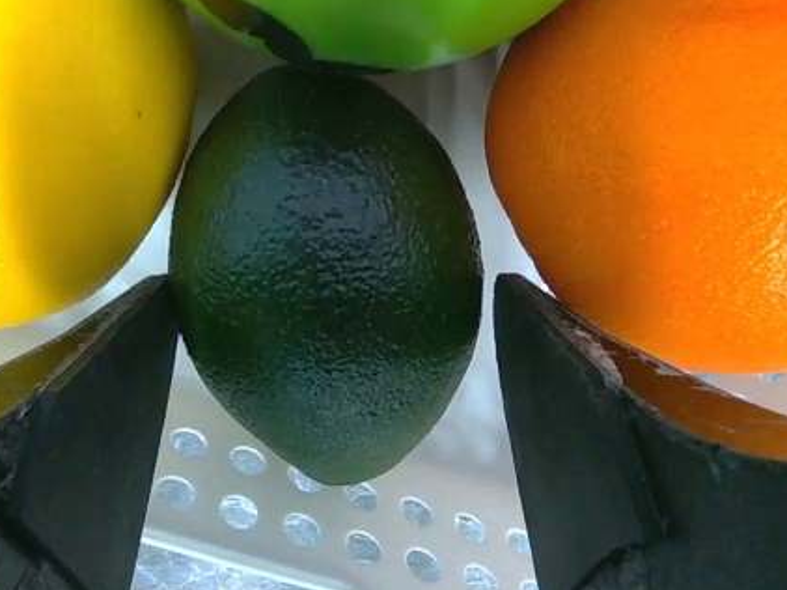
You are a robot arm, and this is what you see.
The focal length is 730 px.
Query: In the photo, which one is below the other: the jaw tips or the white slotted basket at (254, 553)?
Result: The white slotted basket at (254, 553).
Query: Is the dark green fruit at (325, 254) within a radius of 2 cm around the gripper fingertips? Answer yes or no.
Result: No.
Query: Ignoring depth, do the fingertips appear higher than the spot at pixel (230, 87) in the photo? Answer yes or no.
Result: No.
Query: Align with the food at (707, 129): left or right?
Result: Right.
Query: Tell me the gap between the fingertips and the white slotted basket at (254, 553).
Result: ~60 mm.
